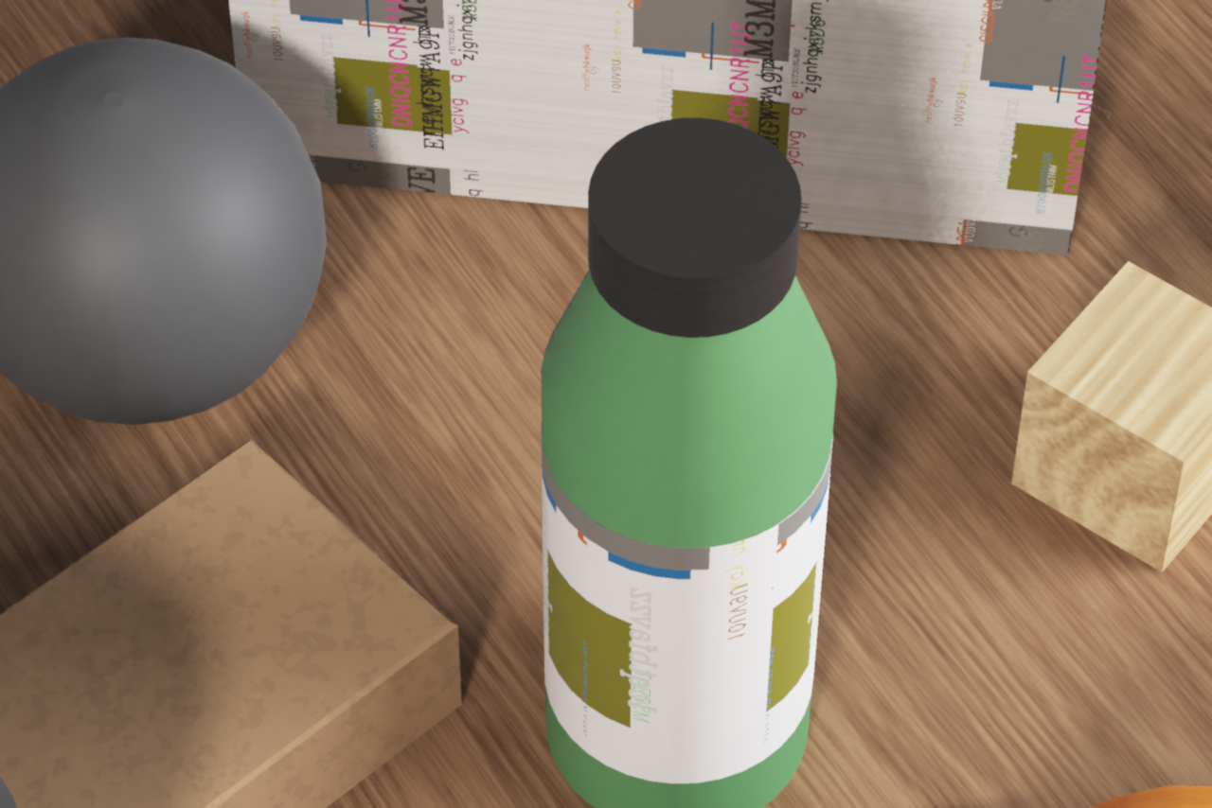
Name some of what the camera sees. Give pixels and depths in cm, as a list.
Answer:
- block (1125, 418): 64.6 cm
- ball (150, 231): 63.5 cm

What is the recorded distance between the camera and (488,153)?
707 mm

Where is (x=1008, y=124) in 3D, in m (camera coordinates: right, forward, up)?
(0.071, 0.683, 0.049)

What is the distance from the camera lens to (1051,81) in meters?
0.67

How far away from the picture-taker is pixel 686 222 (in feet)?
1.77

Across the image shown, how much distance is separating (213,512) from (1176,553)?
16.6 cm

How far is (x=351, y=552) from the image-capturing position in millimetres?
637

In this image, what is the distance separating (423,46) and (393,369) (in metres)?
0.06

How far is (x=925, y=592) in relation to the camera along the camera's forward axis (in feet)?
2.17

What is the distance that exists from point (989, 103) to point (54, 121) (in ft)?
0.54

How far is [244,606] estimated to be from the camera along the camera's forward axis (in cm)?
63.0

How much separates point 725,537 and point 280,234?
118 mm

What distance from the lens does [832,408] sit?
57.1 centimetres

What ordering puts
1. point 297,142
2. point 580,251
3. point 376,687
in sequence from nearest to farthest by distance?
point 376,687 → point 297,142 → point 580,251

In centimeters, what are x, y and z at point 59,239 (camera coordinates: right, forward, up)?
(-9.0, 63.6, 2.7)

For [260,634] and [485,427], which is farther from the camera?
[485,427]

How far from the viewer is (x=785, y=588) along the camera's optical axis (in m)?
0.59

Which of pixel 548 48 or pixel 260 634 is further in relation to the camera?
pixel 548 48
